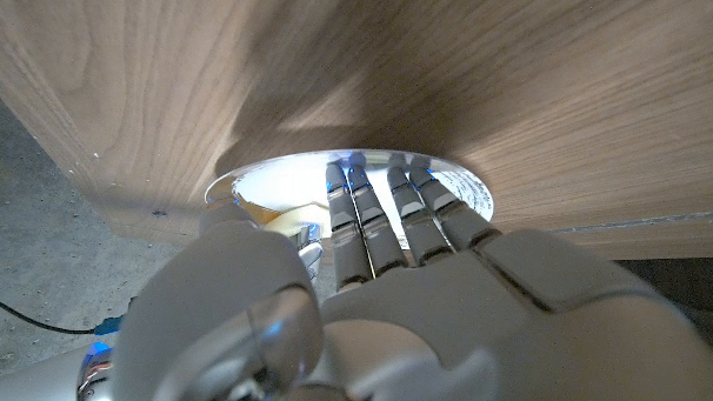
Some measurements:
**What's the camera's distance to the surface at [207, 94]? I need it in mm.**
127

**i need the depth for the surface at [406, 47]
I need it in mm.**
92

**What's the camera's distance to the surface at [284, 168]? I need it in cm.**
16.2

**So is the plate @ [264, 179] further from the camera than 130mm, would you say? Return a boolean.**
True

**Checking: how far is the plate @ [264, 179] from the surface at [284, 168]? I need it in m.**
0.019

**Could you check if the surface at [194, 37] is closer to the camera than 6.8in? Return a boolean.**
True

